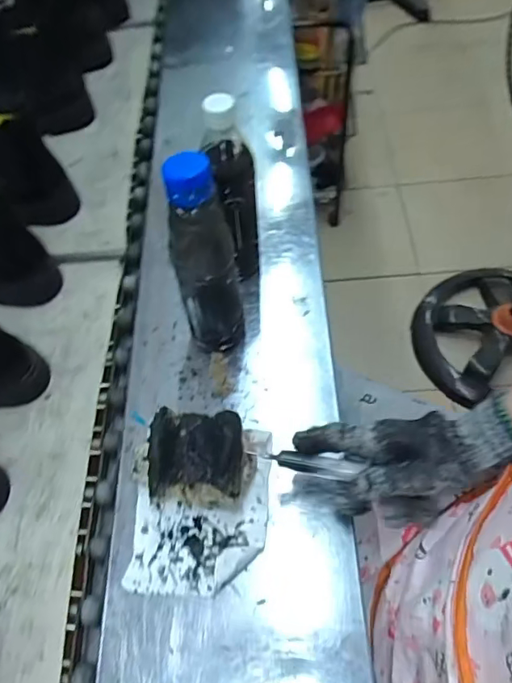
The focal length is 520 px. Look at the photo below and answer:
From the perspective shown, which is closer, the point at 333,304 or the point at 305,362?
the point at 305,362

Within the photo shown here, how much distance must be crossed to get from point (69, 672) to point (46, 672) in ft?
0.070

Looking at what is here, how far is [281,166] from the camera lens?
826 mm

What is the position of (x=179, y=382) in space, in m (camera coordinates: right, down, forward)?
(-0.085, 0.046, 0.568)

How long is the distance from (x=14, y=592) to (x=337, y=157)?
1535 mm

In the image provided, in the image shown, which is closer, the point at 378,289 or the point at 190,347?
the point at 190,347

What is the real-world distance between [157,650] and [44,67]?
815 mm

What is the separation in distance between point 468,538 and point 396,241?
4.920 feet

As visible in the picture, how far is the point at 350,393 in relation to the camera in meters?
0.578

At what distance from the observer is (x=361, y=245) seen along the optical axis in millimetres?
1730

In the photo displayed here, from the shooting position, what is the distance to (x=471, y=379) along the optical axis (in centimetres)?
131.9

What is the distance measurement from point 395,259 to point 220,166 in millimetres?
1309

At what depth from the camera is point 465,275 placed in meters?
1.464

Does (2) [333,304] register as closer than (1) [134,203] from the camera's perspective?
No

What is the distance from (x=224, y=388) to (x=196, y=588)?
20.7 centimetres

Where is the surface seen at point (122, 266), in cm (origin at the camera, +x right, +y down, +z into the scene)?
(-17.8, -9.8, 69.2)

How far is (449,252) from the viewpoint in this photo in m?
1.799

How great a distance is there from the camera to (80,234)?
2.461 feet

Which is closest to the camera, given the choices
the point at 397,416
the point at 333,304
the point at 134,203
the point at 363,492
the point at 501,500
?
the point at 501,500

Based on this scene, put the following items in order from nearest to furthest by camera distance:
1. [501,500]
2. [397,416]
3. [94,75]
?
[501,500], [397,416], [94,75]

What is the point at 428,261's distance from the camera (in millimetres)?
1822

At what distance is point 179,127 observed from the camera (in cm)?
78.7

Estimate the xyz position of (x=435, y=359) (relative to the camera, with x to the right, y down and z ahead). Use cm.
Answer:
(48.2, 5.1, 139.7)
